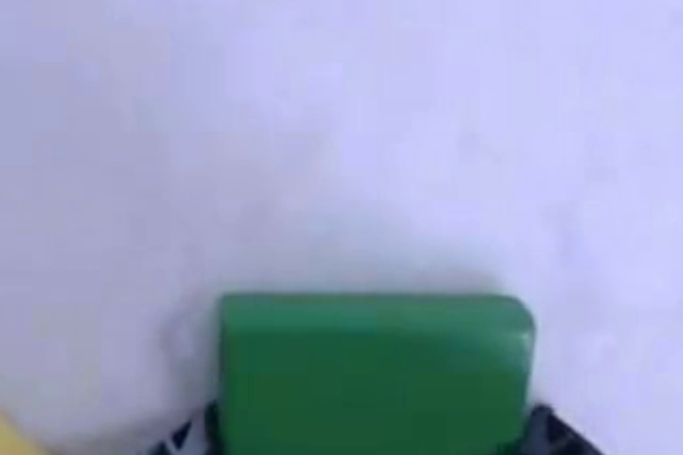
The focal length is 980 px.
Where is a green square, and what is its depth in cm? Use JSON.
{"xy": [373, 408], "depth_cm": 11.5}
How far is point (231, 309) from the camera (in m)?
0.116
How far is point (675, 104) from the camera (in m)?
0.115
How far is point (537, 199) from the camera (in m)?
0.119
